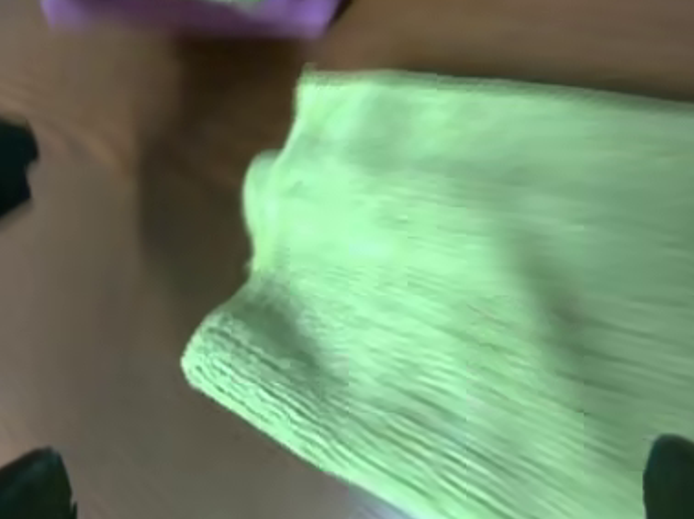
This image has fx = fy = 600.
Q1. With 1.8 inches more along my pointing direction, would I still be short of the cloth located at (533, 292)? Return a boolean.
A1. true

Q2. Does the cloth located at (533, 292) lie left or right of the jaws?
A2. right

